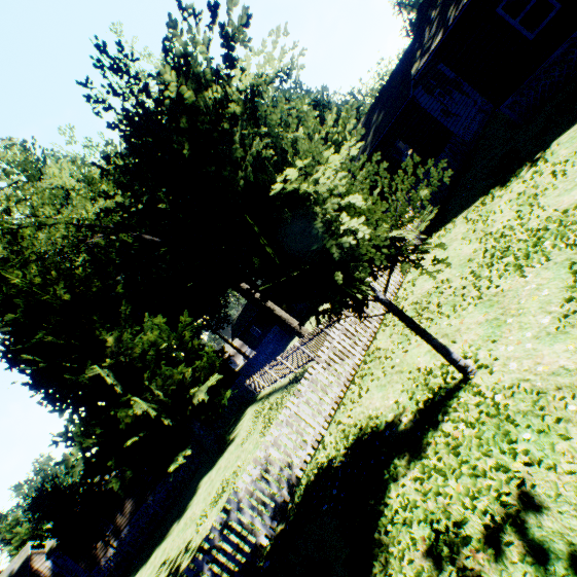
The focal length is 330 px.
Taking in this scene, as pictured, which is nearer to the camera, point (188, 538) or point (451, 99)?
point (188, 538)

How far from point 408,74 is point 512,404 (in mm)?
19760

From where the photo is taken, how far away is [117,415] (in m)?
18.1

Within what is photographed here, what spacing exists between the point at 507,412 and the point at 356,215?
123 inches

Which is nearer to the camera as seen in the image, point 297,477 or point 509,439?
point 509,439

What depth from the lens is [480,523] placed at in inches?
135

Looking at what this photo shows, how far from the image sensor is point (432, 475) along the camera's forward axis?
453 centimetres

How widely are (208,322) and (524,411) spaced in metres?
32.4

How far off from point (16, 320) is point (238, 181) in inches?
821

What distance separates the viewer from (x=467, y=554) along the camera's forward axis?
11.0 ft

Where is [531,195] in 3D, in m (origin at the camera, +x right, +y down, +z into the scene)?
(5.85, -2.22, 7.88)

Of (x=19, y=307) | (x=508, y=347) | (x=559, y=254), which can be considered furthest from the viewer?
(x=19, y=307)

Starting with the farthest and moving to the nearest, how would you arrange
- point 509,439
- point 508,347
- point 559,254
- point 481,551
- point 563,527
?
point 559,254 → point 508,347 → point 509,439 → point 481,551 → point 563,527

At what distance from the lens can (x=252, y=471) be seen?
7.63 m

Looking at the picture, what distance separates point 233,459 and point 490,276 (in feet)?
46.9

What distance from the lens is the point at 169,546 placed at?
15.1m

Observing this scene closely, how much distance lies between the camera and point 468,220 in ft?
34.2

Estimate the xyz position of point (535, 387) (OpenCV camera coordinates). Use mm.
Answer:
(3102, 1244, 4090)

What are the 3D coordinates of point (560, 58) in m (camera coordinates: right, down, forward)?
(9.37, -7.93, 11.28)

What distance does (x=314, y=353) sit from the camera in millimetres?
14752

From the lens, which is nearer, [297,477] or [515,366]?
[515,366]

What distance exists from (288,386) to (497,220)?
11633 millimetres

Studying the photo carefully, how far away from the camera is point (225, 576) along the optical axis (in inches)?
310
